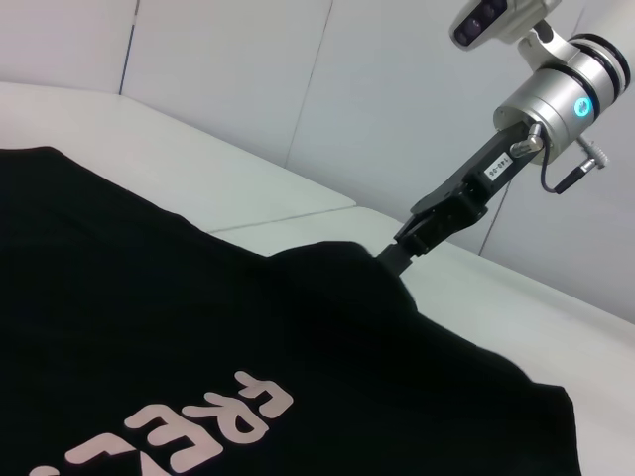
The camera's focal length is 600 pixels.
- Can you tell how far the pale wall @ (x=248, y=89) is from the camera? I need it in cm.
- about 107 centimetres
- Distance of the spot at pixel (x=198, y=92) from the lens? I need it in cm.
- about 112 centimetres
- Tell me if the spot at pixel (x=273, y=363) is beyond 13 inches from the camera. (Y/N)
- Y
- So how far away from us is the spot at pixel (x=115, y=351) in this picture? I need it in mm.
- about 394 millimetres
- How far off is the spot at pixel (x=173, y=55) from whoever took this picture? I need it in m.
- about 1.12 metres
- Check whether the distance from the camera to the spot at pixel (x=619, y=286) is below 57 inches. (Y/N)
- Y
